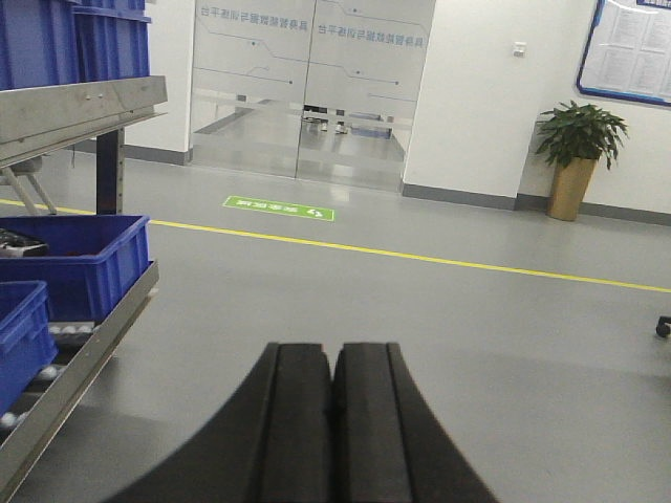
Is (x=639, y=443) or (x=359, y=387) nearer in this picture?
(x=359, y=387)

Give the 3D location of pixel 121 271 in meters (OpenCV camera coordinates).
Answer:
(-0.514, 0.108, 1.286)

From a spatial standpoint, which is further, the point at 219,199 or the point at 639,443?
the point at 219,199

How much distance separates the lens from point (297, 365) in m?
0.110

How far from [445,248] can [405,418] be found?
313.4cm

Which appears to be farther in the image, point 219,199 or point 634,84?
point 634,84

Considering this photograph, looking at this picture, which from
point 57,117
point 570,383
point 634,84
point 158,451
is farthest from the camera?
point 634,84

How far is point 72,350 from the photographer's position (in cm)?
111.3

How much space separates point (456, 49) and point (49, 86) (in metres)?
3.683

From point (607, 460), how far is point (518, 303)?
1.055m

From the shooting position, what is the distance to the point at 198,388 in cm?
158.5

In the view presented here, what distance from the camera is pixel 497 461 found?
1.462m

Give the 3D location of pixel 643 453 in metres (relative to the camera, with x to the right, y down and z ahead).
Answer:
(0.963, 0.686, 1.572)

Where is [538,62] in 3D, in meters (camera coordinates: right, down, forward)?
(1.651, -1.303, 4.053)

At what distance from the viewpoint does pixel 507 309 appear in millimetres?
2426

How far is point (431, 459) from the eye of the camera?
0.278ft

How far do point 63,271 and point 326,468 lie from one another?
1222 mm

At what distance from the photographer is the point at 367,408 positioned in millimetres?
98

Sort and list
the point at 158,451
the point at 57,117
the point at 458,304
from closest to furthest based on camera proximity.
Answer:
the point at 57,117 → the point at 158,451 → the point at 458,304

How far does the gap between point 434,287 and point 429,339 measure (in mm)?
526

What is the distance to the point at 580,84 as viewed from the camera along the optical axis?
14.101 ft

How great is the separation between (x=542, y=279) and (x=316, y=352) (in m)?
3.000

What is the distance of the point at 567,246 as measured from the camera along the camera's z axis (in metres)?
3.504
